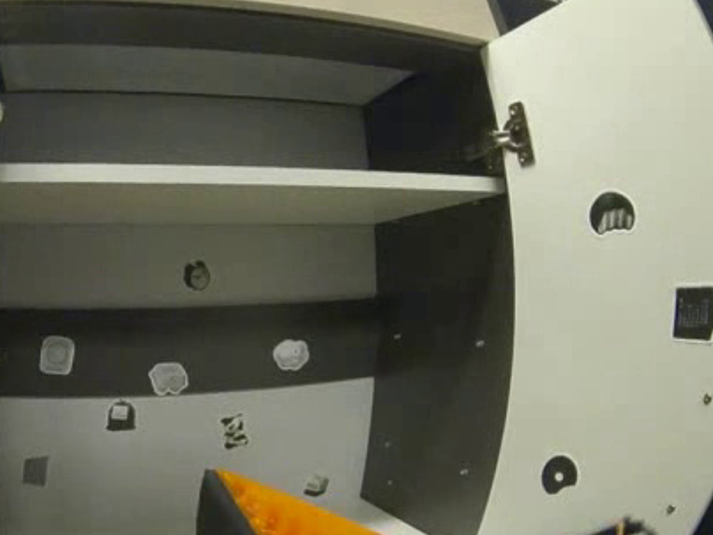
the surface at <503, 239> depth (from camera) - 59.8 centimeters
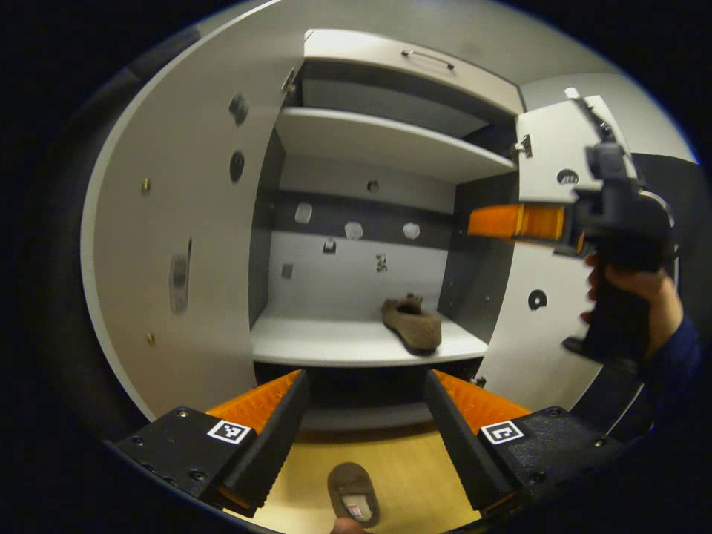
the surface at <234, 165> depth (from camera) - 20.2 centimeters
